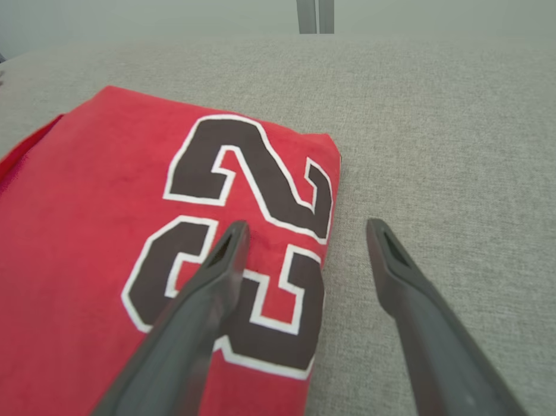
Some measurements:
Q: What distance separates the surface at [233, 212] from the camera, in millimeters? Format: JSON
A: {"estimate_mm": 115}
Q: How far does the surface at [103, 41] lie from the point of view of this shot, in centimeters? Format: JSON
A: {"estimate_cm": 42}
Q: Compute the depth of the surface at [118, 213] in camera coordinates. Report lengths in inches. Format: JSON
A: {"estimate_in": 5}
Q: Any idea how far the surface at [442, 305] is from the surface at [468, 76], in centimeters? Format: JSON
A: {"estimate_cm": 24}
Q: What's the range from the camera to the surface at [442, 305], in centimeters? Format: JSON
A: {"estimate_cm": 7}
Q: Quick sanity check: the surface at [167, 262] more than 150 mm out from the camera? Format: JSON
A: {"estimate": false}
